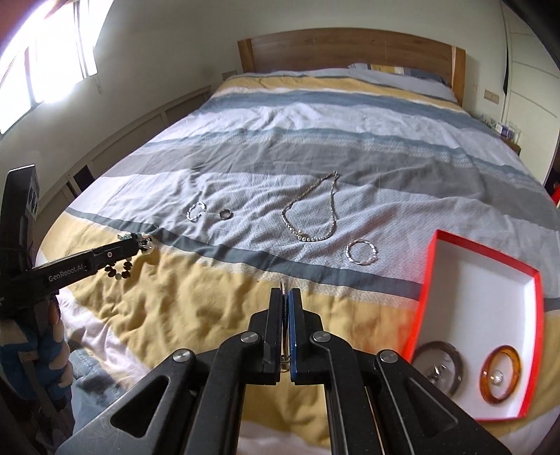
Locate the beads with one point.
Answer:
(122,275)

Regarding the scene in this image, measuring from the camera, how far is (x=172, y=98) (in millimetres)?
1377

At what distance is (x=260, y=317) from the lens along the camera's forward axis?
0.099 meters

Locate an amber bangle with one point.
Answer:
(500, 375)

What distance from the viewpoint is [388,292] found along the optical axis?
21.9 cm

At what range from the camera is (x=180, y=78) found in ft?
4.434

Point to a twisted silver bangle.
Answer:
(362,252)

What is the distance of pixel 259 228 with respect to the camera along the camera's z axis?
308 millimetres

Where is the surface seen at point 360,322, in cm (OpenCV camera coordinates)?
(7.8, 8.6, 20.1)

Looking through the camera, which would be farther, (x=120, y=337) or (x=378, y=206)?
(x=378, y=206)

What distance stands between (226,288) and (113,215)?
0.394 m

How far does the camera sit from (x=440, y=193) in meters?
0.308

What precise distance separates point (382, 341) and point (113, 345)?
0.335 metres

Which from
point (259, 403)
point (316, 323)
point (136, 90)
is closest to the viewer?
point (316, 323)

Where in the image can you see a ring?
(225,214)

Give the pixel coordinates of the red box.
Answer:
(434, 273)

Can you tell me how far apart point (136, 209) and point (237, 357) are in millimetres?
467

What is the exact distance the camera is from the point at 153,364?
0.596 ft

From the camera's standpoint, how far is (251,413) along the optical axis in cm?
14.9

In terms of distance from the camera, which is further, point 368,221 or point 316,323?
point 368,221

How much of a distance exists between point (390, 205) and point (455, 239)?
12.2cm

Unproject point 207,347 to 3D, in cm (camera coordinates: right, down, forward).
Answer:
(-8.0, 11.1, 19.2)

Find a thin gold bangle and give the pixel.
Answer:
[282, 284]
